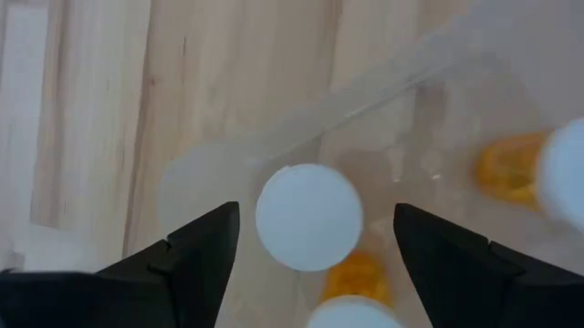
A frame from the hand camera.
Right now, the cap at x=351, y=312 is 5 cm from the gripper tips.
